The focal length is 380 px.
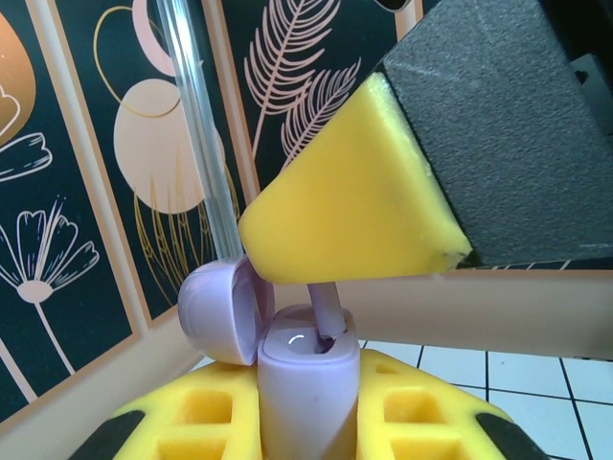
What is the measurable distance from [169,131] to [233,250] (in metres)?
0.281

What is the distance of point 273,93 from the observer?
2.326 ft

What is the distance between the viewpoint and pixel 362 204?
61mm

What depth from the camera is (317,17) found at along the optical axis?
634mm

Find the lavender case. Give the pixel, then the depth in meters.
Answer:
(305, 384), 0.065 meters

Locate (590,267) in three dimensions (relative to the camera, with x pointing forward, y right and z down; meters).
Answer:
(0.578, 0.441, 0.055)

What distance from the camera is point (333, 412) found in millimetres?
66

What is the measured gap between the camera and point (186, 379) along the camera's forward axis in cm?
7.3

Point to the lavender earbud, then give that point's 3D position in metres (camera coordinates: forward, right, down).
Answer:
(328,311), at (0.077, 0.005, 0.016)

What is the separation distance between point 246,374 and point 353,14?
2.173 feet

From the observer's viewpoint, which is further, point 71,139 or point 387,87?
point 71,139

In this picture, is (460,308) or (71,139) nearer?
(71,139)

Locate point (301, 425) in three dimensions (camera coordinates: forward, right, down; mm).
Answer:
(66, -1, 34)

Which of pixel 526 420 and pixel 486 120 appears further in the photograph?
pixel 526 420

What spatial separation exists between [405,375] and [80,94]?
65.5cm

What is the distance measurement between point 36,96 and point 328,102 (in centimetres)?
44.0

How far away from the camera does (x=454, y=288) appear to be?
2.223 ft

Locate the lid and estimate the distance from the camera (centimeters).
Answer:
(218,314), 7.2 centimeters

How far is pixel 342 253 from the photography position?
66 millimetres

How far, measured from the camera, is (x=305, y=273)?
0.071 meters
